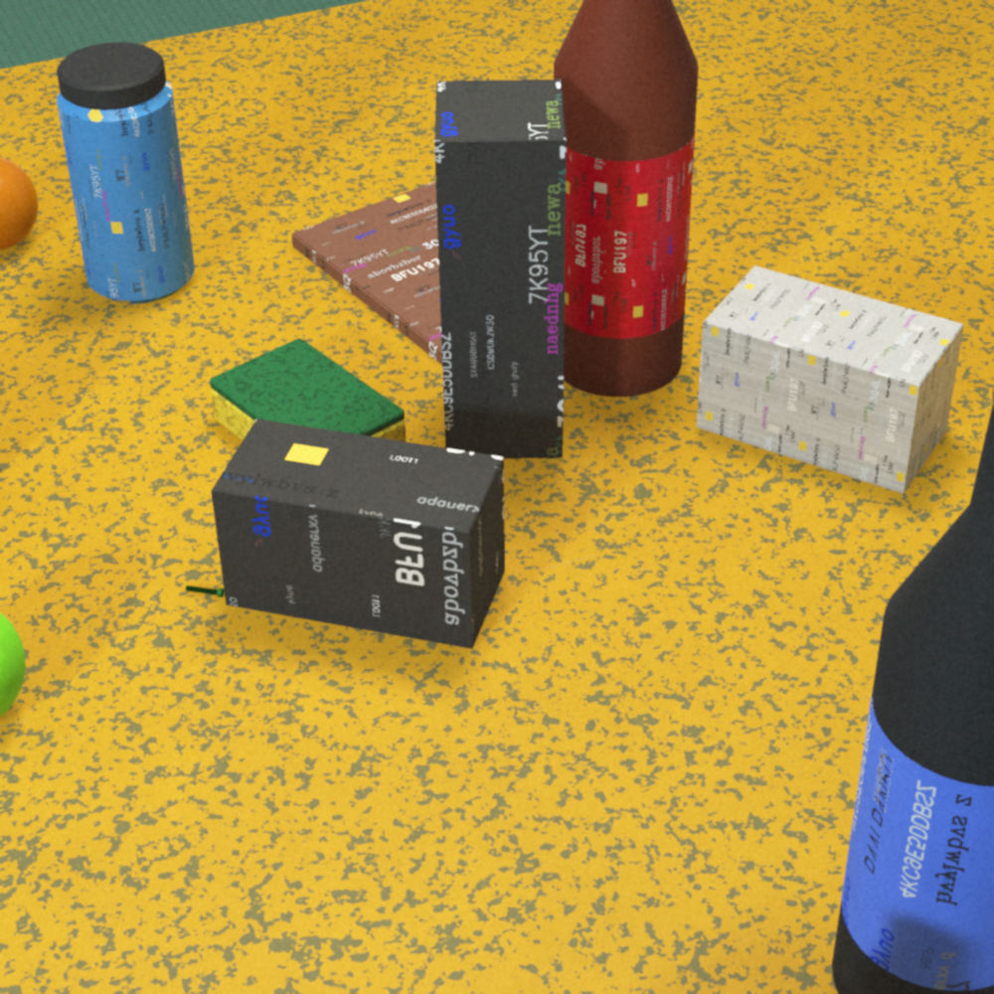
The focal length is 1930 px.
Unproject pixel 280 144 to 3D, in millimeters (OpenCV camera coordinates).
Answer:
(-150, -245, 1341)

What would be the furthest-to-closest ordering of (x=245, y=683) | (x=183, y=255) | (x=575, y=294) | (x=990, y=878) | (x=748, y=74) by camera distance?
(x=748, y=74) → (x=183, y=255) → (x=575, y=294) → (x=245, y=683) → (x=990, y=878)

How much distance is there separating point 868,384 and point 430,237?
1.120 feet

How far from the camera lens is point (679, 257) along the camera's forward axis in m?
1.06

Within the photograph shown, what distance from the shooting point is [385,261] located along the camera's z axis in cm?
119.7

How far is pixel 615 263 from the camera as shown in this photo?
1042 mm

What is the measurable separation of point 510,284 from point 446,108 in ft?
0.31

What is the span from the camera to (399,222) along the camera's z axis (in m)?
1.24

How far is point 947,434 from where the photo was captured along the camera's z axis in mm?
1064

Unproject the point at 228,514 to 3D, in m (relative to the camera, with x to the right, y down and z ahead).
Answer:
(-0.128, 0.008, 0.920)

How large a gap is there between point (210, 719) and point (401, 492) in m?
0.14

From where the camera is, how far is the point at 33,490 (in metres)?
1.03

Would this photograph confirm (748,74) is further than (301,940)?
Yes

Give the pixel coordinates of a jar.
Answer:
(125, 171)

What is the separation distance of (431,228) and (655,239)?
233 mm

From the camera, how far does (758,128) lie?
135.0cm

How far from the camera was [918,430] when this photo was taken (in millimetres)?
1009

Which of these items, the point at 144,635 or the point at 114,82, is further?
the point at 114,82
